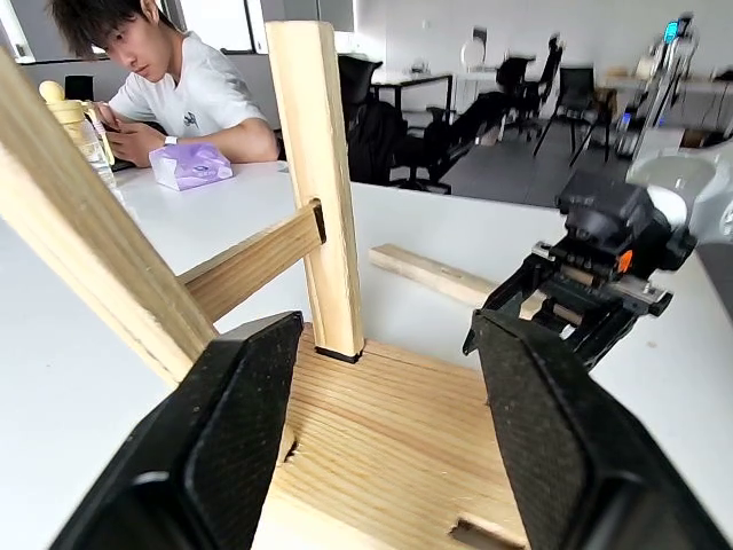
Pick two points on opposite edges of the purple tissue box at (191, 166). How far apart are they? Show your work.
Physical size ~ 8.0 cm
Opposite edges: (186, 145), (196, 186)
Apparent size = sqrt((196 - 186)**2 + (186 - 145)**2) = 42 px
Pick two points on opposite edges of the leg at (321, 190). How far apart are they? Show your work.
Physical size ~ 3.4 cm
Opposite edges: (296, 194), (349, 186)
Apparent size = sqrt((349 - 296)**2 + (194 - 186)**2) = 54 px
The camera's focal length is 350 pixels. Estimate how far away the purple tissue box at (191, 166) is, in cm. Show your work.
Distance from the camera = focal length * physical size / apparent size = 350 * 8.0 / 42 = 66.7 cm
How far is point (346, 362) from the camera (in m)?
0.27
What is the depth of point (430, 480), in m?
0.19
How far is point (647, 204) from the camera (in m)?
0.18
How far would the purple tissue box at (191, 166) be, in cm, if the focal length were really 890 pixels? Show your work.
Distance from the camera = focal length * physical size / apparent size = 890 * 8.0 / 42 = 169.5 cm
